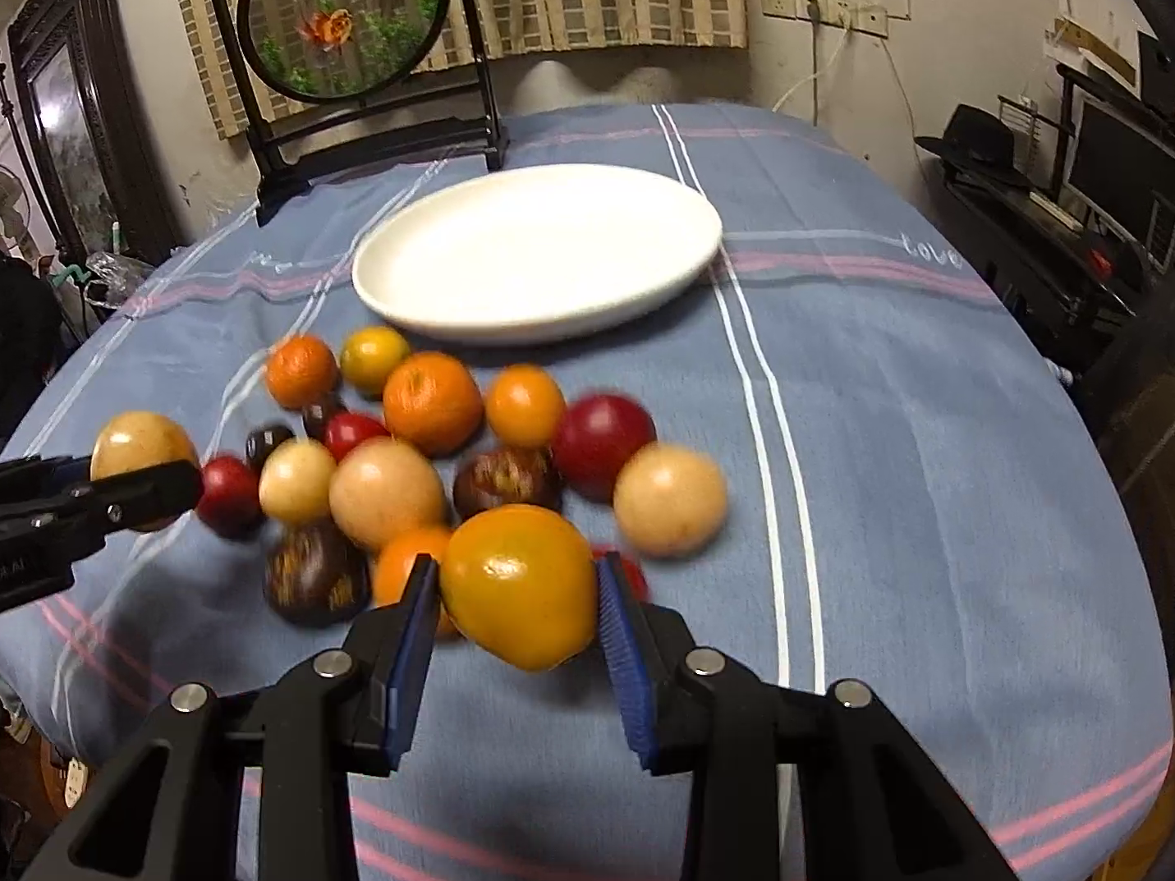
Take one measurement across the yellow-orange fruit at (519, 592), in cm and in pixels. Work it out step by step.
Actual size ≈ 4.0 cm
Endpoints: (516, 504), (523, 670)
Size in the image = √((523 − 516)² + (670 − 504)²) = 166 px
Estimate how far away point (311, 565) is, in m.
0.176
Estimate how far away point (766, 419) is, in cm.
20.9
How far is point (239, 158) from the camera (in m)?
1.238
